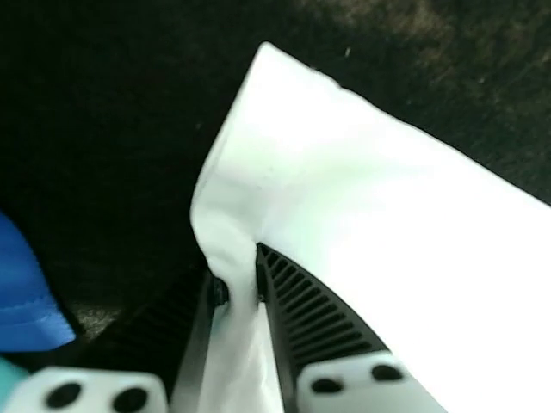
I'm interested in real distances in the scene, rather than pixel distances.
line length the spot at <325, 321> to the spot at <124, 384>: 4.6 cm
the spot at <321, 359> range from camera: 8.3 cm
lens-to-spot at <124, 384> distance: 7.3 cm
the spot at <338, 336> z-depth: 8.9 cm
